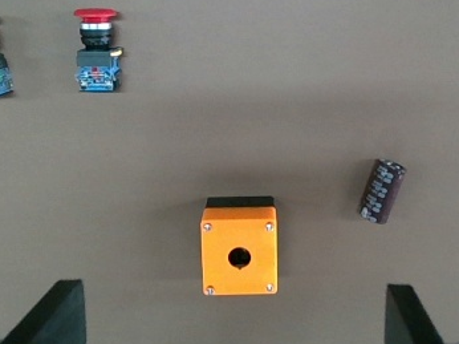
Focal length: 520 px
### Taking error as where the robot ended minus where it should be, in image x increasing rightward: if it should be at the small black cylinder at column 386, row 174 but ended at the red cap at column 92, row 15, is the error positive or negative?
negative

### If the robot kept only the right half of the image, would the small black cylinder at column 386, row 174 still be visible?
yes

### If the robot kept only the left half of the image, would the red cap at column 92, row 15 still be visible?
yes

